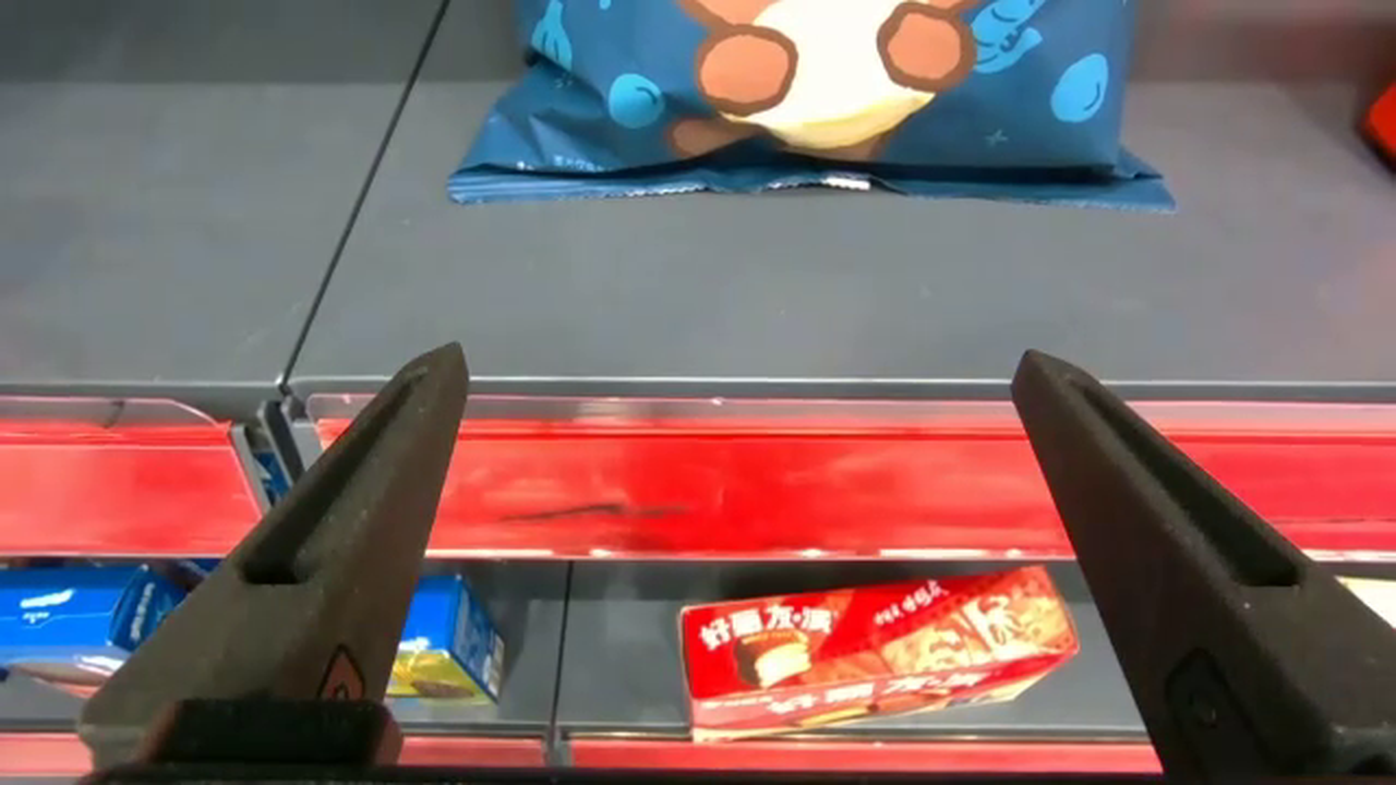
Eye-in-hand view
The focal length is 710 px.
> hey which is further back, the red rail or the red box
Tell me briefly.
The red box is further away.
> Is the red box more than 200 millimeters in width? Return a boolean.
False
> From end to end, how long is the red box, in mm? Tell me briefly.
237 millimeters end to end.
